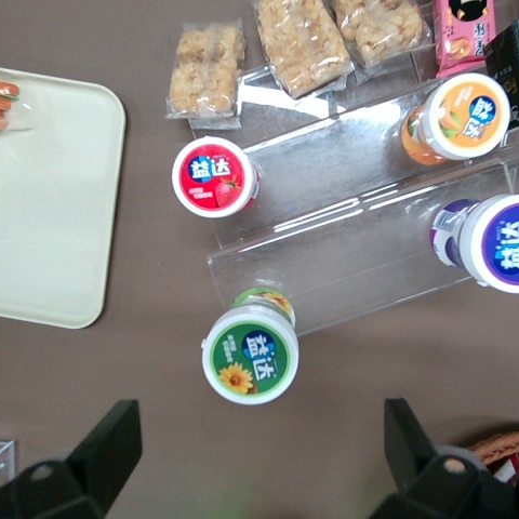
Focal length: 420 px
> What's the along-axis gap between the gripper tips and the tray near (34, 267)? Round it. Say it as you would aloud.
Thirty-one centimetres
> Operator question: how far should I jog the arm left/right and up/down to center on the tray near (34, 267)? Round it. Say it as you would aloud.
Left by twenty-eight centimetres, up by zero centimetres
